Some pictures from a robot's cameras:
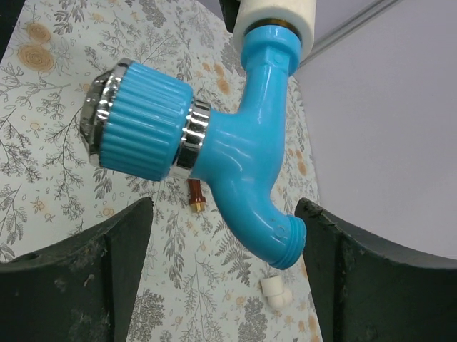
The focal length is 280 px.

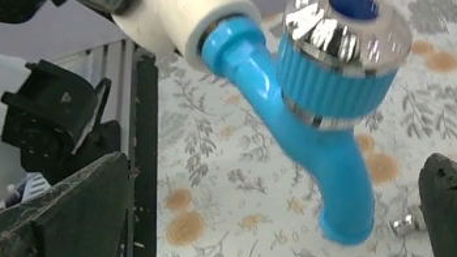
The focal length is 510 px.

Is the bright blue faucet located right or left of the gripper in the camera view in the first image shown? Left.
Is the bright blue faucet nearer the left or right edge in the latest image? Right.
